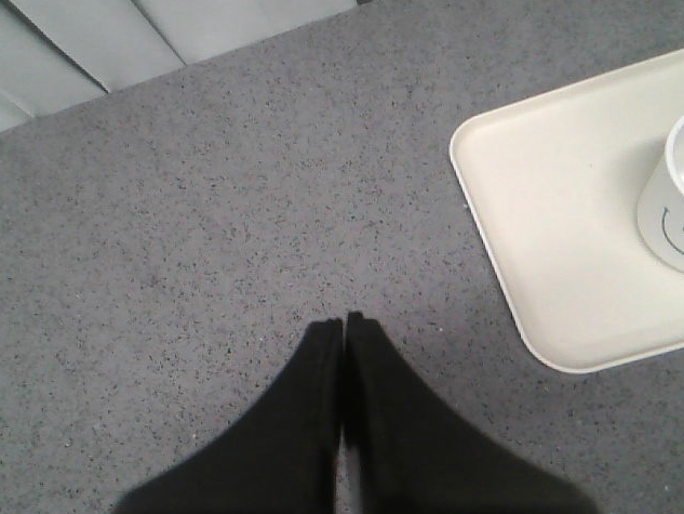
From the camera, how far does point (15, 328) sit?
47.7 centimetres

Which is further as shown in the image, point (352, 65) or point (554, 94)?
point (352, 65)

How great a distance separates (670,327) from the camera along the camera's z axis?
1.167 ft

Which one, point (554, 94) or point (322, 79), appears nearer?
point (554, 94)

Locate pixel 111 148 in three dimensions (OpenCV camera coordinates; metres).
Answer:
(-0.232, -0.109, 0.534)

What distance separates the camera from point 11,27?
46.9 centimetres

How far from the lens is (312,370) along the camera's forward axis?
94 mm

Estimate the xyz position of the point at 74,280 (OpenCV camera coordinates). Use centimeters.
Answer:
(-24.1, 2.1, 48.3)

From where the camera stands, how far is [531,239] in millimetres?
400

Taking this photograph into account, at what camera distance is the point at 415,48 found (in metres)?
0.498

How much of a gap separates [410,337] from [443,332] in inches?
0.97

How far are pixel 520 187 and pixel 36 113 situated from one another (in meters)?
0.502

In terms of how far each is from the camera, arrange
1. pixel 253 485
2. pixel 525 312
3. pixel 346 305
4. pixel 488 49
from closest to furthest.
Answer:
1. pixel 253 485
2. pixel 525 312
3. pixel 346 305
4. pixel 488 49

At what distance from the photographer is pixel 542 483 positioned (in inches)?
2.45

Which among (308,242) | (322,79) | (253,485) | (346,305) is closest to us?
(253,485)

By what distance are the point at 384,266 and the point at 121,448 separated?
0.797 ft

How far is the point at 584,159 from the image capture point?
413 millimetres

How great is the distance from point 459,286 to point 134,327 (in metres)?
0.270

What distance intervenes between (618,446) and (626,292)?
0.101m

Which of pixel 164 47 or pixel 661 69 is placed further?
pixel 164 47

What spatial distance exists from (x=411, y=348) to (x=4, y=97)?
48.2 centimetres

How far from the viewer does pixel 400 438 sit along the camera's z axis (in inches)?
2.84

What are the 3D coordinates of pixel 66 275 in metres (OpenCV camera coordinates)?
(-0.250, 0.016, 0.487)
